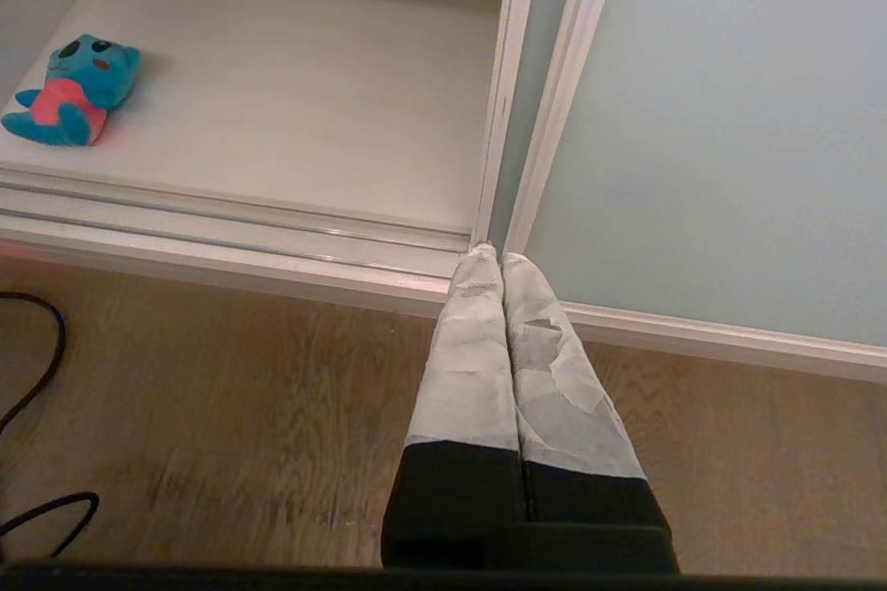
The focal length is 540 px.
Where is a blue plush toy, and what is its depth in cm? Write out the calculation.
Pixel: (91, 76)
Edge pixels: (38, 142), (108, 41)
Size in pixels = √((108 - 38)² + (142 - 41)²) = 123 px
True size ≈ 16.2 cm
Depth = focal length · true size / size in pixels = 540 · 16.2 / 123 = 71.1 cm
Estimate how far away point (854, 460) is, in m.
0.688
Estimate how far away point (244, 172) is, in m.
0.720
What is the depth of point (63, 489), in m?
0.625
